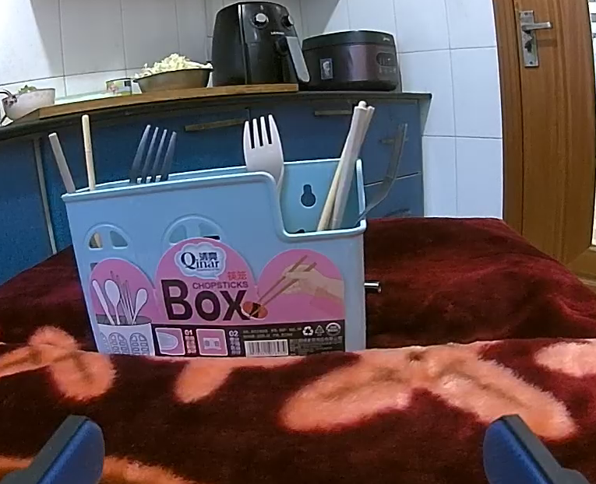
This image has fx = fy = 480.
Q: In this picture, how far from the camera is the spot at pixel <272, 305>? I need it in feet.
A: 0.9 ft
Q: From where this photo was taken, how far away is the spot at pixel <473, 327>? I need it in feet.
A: 1.0 ft
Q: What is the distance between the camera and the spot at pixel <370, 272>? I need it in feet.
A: 1.3 ft
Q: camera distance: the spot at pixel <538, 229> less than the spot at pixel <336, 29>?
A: yep
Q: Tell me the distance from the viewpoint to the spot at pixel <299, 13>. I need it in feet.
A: 5.8 ft
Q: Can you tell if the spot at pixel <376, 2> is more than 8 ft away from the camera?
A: nope
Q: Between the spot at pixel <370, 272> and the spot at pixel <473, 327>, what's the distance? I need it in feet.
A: 0.4 ft
